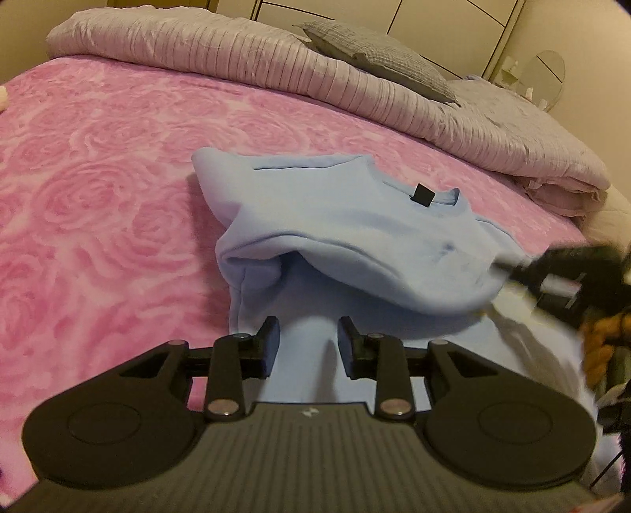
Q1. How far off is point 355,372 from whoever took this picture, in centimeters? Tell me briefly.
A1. Approximately 10.2 cm.

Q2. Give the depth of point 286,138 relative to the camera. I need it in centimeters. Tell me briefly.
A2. Its depth is about 41.4 cm.

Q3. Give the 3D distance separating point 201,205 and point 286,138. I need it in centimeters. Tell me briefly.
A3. Estimated: 21.3 cm.

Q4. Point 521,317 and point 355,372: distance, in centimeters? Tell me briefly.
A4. approx 30.1 cm

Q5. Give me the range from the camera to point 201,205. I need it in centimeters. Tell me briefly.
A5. The camera is 25.7 cm from point 201,205.

